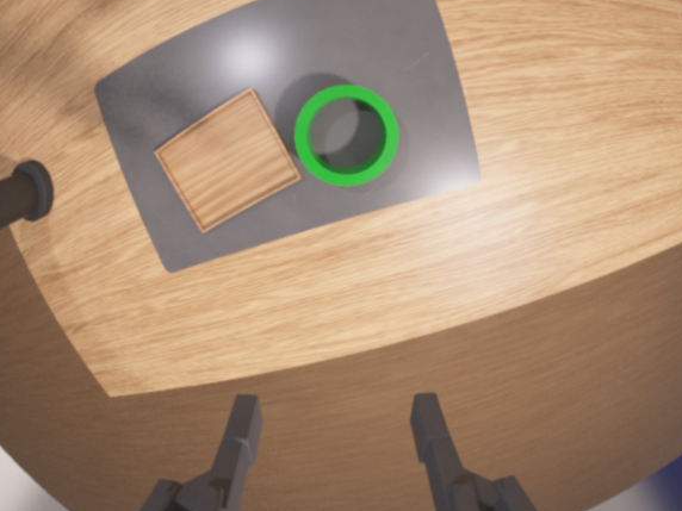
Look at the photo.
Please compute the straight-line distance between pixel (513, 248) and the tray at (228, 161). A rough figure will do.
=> About 366 mm, straight-line.
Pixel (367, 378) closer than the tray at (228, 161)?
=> No.
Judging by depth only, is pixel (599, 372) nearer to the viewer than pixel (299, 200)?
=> No.
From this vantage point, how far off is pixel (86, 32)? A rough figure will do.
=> 291 mm.
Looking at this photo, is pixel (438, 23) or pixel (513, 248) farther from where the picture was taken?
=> The farther one is pixel (513, 248).
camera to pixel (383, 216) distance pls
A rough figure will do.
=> 398 mm.
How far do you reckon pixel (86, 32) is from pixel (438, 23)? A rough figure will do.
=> Roughly 425 mm in a straight line.
